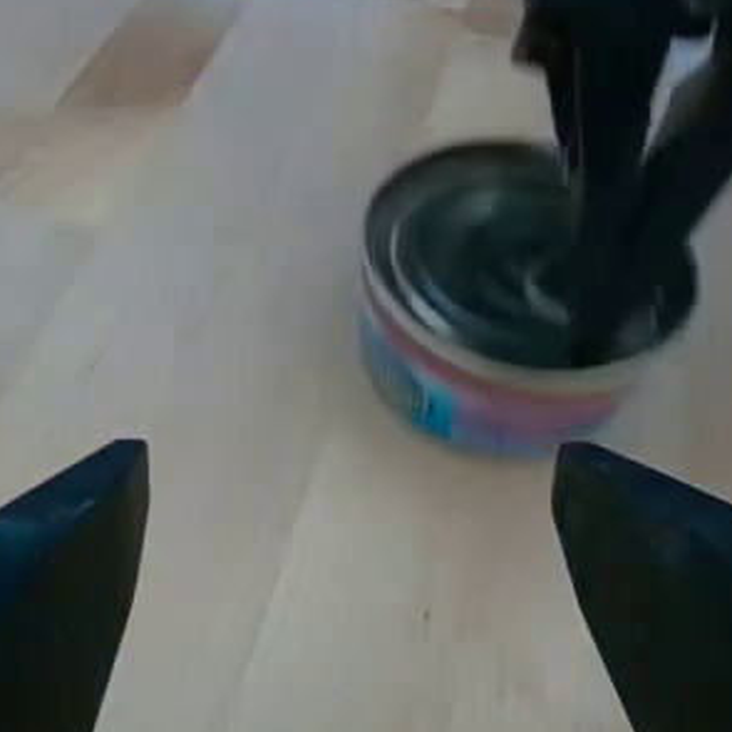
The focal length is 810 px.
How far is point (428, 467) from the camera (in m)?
0.215
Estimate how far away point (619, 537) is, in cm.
8.7
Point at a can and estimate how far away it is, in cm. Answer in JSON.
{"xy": [470, 212], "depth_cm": 21.2}
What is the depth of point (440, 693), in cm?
18.1
